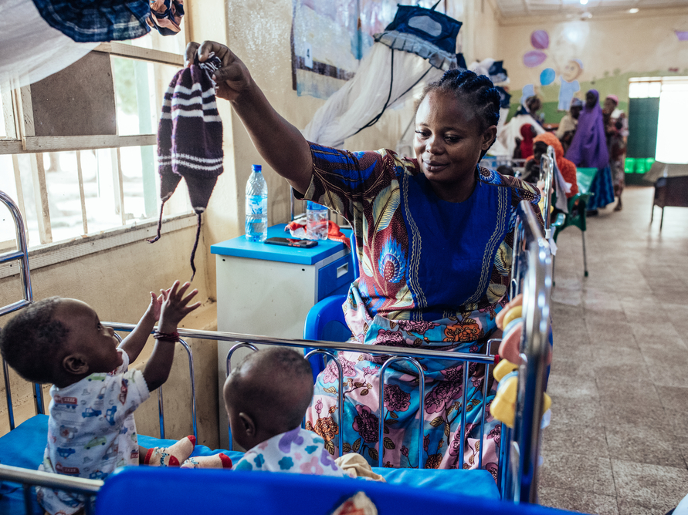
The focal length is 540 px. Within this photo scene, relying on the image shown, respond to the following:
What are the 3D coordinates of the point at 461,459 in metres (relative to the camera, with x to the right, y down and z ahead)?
(0.32, 0.54, 1.46)

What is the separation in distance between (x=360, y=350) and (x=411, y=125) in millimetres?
3983

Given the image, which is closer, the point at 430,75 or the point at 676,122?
the point at 430,75

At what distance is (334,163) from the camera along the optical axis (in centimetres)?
155

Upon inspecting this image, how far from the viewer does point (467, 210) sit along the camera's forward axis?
5.41 ft

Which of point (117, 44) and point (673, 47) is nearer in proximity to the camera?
point (117, 44)

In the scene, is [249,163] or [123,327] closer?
[123,327]

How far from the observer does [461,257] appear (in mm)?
1600

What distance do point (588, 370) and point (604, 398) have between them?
14.1 inches

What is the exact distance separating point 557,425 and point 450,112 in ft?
6.27

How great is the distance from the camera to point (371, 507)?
0.72 meters

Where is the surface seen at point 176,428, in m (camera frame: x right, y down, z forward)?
(-0.80, 0.82, 2.58)

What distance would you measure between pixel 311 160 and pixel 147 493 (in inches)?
38.6

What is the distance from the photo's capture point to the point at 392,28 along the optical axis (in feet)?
12.7

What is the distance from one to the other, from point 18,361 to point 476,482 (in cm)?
106

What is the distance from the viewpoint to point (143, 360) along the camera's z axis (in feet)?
7.71

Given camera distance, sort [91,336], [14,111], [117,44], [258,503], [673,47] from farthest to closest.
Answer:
[673,47]
[117,44]
[14,111]
[91,336]
[258,503]

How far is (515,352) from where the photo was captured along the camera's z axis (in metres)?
0.82

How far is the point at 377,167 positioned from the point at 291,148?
12.5 inches

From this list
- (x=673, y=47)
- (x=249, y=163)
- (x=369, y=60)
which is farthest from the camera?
(x=673, y=47)

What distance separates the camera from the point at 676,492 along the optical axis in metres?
2.24

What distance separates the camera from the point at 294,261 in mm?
2420

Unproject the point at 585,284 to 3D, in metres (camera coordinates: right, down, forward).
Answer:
(2.27, 0.25, 5.09)
